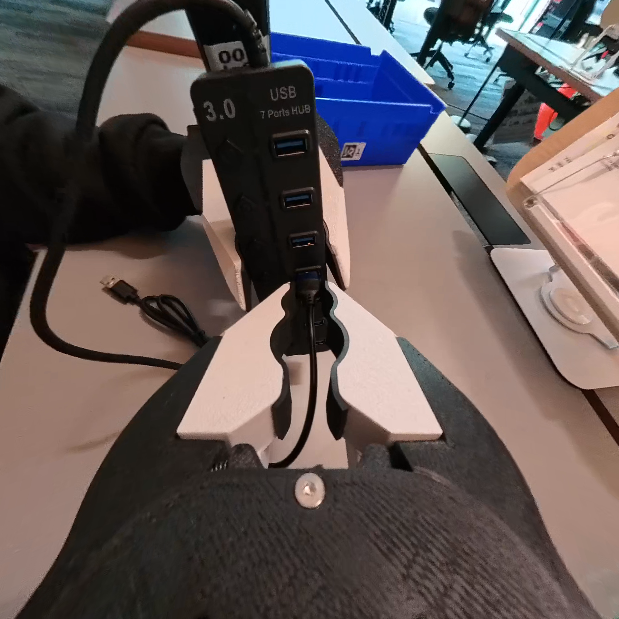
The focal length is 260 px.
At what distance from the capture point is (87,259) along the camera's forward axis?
269 millimetres

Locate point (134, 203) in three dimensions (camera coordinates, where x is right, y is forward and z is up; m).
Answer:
(-0.172, 0.255, 0.104)

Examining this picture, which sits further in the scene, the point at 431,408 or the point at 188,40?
the point at 188,40

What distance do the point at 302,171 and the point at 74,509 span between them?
25.8 centimetres

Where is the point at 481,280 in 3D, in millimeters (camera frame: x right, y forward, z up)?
(252, 381, 43)

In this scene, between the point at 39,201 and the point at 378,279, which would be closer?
the point at 39,201

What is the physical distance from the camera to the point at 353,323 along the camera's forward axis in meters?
0.101

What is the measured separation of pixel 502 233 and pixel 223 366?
0.539m

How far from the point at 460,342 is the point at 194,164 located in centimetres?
32.5

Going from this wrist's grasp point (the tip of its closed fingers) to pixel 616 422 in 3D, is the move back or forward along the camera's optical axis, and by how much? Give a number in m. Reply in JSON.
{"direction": "forward", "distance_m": 0.152}

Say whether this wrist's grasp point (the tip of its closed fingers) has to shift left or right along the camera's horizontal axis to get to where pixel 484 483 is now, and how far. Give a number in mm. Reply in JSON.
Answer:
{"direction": "right", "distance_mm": 37}

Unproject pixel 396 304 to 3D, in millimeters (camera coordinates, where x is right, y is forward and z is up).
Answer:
(109, 325, 7)

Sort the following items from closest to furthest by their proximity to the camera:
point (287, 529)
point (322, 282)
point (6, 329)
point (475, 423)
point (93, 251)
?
point (287, 529), point (475, 423), point (322, 282), point (6, 329), point (93, 251)

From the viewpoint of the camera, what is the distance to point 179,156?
9.30 inches

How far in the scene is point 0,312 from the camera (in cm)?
23.0

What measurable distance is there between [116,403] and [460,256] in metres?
0.460

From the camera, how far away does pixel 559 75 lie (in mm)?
1290

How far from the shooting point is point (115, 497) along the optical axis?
0.170 ft

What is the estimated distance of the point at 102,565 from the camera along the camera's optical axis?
1.60 inches

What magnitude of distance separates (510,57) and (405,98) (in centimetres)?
189.3

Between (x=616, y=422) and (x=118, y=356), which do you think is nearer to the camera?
(x=118, y=356)

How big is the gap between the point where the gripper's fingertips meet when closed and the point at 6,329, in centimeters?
28.1

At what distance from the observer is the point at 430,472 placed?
56 mm

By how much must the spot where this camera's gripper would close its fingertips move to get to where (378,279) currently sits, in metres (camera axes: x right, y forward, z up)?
(0.089, 0.186, 0.024)

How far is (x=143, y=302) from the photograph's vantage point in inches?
9.80

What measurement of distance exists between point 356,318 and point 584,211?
0.338 m

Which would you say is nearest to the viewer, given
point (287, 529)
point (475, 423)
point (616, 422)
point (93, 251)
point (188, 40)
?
point (287, 529)
